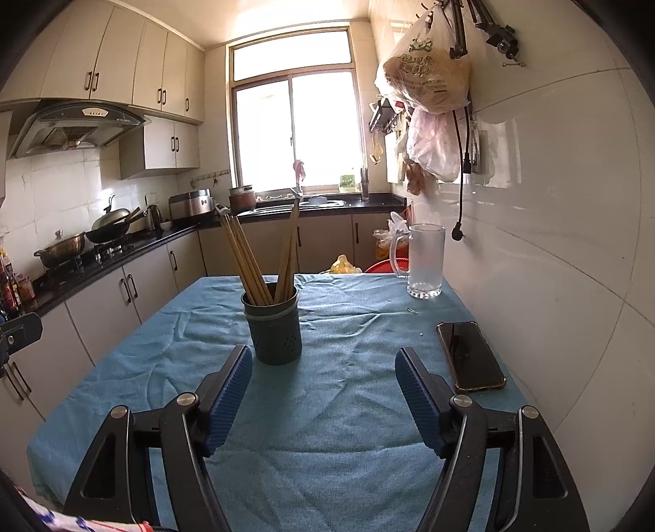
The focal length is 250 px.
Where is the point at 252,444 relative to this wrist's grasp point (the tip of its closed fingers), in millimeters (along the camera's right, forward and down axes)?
(-79, 99, 142)

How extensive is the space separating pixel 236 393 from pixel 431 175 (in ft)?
3.373

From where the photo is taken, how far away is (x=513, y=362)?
0.406 metres

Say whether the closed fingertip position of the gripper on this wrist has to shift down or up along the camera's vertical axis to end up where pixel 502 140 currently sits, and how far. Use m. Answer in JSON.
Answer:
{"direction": "up", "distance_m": 0.346}

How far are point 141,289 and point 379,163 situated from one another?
1836 mm

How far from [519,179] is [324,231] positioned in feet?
4.161

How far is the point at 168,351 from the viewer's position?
0.380 m

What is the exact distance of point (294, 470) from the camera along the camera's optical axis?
0.648 ft

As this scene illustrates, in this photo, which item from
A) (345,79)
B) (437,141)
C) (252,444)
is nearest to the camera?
(252,444)

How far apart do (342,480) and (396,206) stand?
1485 mm

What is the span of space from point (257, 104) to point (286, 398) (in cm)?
239.8

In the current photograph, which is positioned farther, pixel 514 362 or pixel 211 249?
pixel 211 249

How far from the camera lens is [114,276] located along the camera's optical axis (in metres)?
0.890

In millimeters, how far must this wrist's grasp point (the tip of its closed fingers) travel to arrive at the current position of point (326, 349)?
265

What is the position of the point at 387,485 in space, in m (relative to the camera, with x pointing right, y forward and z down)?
(0.060, 0.171, 0.189)

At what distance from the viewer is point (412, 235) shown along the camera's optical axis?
50.0cm

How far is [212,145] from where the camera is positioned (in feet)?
6.155

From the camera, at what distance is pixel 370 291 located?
566 mm

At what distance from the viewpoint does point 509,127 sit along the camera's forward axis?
33.6 cm

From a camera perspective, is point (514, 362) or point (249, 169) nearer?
point (514, 362)

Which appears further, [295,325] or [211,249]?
[211,249]

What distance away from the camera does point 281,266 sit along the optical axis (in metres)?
0.367

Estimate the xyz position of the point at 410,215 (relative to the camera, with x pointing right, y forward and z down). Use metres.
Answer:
(0.488, 1.315, -0.379)

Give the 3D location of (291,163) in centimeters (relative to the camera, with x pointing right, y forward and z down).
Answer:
(-27.6, 200.9, -104.5)

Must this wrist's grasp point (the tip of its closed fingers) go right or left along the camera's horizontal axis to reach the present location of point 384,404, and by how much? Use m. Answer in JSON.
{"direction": "right", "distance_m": 0.073}

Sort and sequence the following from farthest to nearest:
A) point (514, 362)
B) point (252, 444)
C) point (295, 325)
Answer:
point (514, 362) → point (295, 325) → point (252, 444)

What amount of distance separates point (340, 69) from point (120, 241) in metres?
2.175
